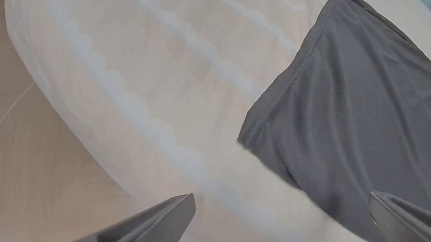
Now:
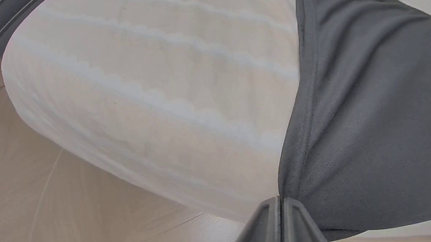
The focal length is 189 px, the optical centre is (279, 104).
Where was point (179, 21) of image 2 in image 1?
out of view
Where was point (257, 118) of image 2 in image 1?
[213, 154]
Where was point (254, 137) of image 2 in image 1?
[201, 175]
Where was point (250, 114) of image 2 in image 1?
[207, 146]
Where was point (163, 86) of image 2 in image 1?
[127, 72]
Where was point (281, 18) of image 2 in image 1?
[294, 36]
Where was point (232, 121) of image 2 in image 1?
[183, 146]
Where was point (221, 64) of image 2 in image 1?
[201, 69]
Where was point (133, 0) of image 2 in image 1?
out of view
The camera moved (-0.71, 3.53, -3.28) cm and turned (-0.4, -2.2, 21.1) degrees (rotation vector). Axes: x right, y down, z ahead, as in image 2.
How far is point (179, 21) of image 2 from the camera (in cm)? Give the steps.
Same point in image 1: out of view, so can't triangulate
Depth ≈ 21.4 cm
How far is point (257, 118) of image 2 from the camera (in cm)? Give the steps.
Same point in image 1: (213, 154)
Lens distortion: small
Without the rotation = (213, 154) rotated by (0.4, 2.2, -21.1) degrees = (243, 171)
Disparity in y = 171 - 118 = 53 px
Pixels from centre = 171 - 104 = 67 px
Depth = (focal length · move down - pixels from centre · move ahead) / disparity = (189 · 3.53 - 67 · (-3.28)) / 53 = (667.17 - (-219.76)) / 53 = 886.93 / 53 = 16.7 cm
